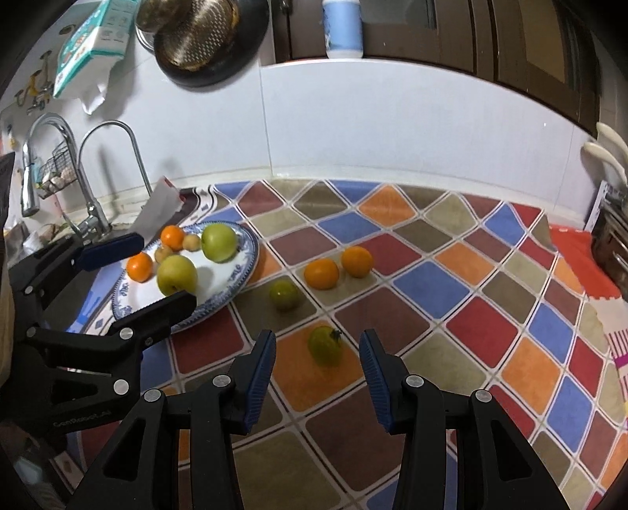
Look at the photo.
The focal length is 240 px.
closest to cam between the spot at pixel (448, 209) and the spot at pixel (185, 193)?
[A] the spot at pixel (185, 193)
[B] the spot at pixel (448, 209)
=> B
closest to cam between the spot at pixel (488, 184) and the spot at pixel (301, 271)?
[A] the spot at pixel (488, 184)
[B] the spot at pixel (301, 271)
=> B
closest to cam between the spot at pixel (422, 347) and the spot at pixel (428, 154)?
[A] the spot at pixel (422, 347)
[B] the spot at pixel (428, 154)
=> A
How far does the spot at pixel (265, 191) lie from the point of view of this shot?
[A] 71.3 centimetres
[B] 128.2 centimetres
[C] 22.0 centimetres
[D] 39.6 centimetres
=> D
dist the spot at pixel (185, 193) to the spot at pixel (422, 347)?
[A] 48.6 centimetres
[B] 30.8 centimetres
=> A
